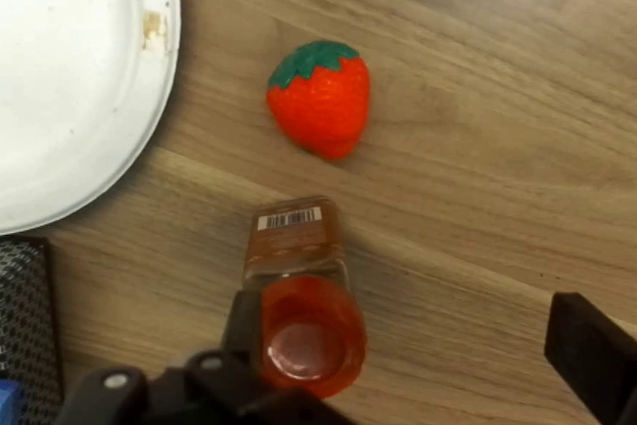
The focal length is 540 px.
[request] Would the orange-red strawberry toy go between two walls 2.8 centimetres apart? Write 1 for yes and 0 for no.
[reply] 0
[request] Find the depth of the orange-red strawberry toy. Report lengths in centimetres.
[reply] approximately 22 centimetres
